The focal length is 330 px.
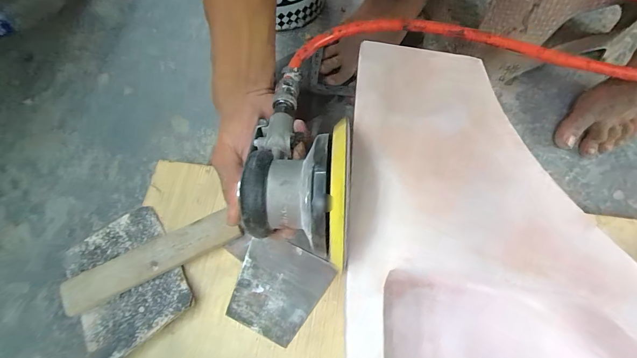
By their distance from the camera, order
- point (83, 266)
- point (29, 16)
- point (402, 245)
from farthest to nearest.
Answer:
point (29, 16), point (83, 266), point (402, 245)

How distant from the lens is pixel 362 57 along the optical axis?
29.6cm

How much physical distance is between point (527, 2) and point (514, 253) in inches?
11.66

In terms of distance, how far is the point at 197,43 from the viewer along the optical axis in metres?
0.544

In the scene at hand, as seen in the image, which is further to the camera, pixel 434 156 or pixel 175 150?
pixel 175 150

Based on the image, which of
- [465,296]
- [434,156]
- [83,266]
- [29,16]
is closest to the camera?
[434,156]

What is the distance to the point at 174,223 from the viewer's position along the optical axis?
393 millimetres

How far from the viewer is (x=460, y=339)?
0.289m

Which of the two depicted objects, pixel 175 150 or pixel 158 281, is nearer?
pixel 158 281

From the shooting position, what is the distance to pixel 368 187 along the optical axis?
255mm

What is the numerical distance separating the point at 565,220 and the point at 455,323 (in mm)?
127

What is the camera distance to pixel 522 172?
0.259 m

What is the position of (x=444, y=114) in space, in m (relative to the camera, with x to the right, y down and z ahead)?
(0.106, -0.055, 0.275)

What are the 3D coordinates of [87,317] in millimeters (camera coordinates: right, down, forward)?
(-255, 153, 360)

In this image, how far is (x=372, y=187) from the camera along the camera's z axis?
0.838 ft

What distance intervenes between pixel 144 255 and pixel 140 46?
0.363 m

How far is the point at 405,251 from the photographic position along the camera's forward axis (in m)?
0.238

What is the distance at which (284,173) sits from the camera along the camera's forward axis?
24.7 cm

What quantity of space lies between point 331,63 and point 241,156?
0.859 ft

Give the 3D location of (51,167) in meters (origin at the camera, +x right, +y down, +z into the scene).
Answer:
(-0.390, -0.017, 0.476)

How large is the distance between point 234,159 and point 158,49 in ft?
1.262

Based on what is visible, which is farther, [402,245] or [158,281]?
[158,281]

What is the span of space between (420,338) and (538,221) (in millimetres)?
143
